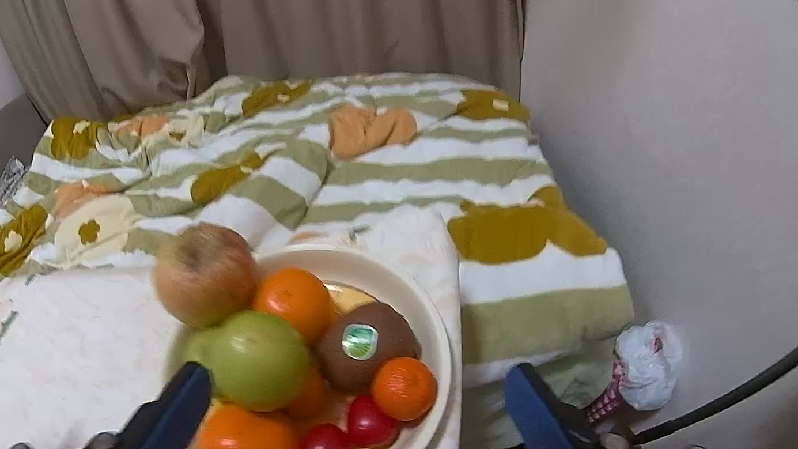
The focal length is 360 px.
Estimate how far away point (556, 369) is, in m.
0.432
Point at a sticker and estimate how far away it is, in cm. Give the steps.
Position in the image: (359, 338)
Edges: (341, 339), (377, 345)
Size in pixels = √((377 − 341)² + (345 − 339)²) = 36 px
Physical size ≈ 2.1 cm
Depth = focal length × physical size / size in pixels = 360 × 2.1 / 36 = 21.0 cm
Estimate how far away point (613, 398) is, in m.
0.504
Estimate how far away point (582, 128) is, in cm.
70.0
